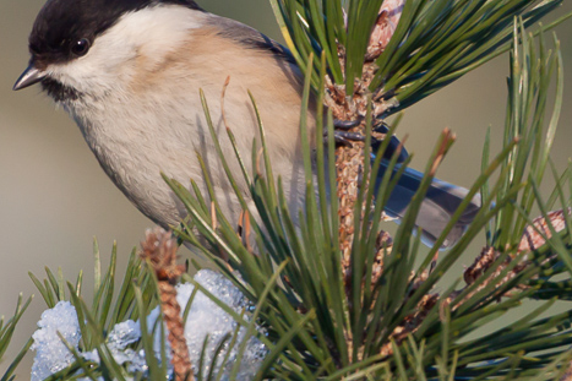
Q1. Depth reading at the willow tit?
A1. 267 mm.

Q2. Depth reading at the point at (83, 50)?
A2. 284 mm.

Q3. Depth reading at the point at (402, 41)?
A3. 165 mm.

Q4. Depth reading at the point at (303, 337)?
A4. 143 mm.

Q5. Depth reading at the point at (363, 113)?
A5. 167 mm.

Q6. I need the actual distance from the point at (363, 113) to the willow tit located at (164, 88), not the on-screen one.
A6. 106 mm.

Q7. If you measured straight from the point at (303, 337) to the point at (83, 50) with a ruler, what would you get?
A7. 156 mm.

